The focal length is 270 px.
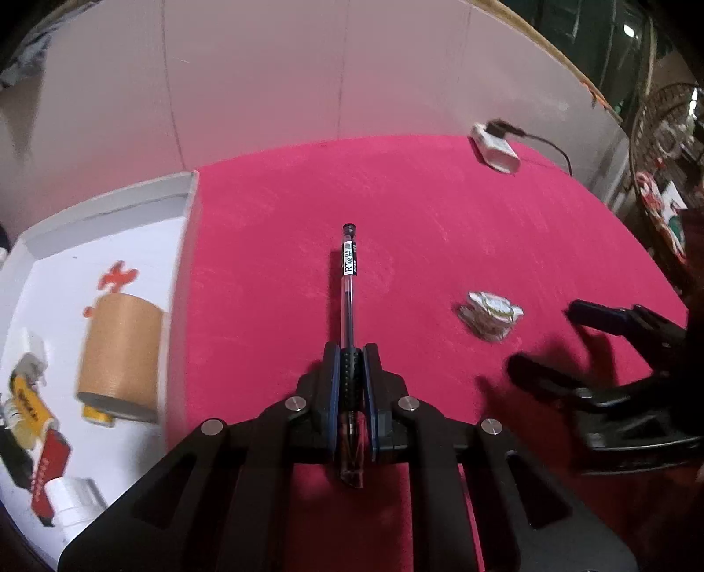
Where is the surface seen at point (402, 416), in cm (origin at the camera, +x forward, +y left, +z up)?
(7.4, -1.7, -3.9)

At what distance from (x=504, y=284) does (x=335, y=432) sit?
170 millimetres

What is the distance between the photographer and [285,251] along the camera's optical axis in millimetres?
184

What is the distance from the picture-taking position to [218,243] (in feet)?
0.60

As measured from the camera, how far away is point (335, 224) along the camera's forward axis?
205mm

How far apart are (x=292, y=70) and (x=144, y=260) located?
0.800ft

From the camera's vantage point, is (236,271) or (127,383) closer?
(127,383)

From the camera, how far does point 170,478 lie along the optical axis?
45mm

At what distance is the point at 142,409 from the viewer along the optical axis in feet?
0.26

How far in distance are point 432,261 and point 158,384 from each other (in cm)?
18.3

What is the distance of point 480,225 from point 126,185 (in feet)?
1.26

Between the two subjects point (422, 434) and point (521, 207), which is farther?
point (521, 207)

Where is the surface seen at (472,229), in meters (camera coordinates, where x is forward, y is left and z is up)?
(0.218, -0.111, 0.052)

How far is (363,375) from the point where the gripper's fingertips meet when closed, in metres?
0.03

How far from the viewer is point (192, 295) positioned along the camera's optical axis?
155 mm

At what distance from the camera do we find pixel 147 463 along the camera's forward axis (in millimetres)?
87

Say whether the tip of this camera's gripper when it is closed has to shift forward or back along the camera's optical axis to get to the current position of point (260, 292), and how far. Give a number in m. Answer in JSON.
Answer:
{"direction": "forward", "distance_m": 0.031}

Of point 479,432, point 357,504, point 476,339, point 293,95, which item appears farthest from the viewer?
point 293,95

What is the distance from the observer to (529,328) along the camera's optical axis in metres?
0.16

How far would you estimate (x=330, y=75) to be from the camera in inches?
9.50

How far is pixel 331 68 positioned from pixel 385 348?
0.30 meters

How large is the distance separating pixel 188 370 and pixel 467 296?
0.556ft

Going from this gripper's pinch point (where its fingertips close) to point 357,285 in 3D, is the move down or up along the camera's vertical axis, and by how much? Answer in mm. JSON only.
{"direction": "up", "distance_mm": 36}

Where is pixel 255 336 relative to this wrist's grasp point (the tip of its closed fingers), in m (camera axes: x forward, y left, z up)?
(0.013, 0.051, 0.008)

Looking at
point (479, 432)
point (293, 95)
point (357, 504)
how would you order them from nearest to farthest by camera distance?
1. point (479, 432)
2. point (357, 504)
3. point (293, 95)

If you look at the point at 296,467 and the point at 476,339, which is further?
the point at 476,339

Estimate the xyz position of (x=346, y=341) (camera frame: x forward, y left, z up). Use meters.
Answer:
(0.126, 0.000, -0.025)
